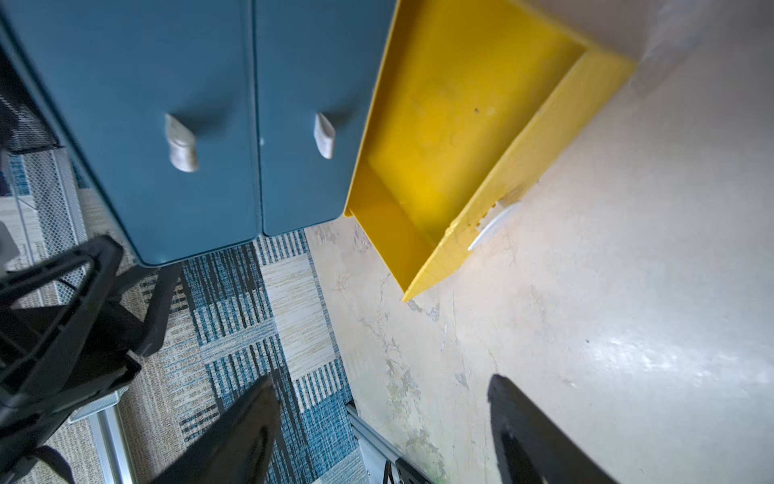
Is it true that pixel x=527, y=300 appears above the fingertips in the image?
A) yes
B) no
A)
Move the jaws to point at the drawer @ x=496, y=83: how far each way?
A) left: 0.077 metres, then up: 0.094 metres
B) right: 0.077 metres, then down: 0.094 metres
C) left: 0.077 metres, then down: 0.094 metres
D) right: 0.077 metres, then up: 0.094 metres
D)
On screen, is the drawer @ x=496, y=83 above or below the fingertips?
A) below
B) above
B)
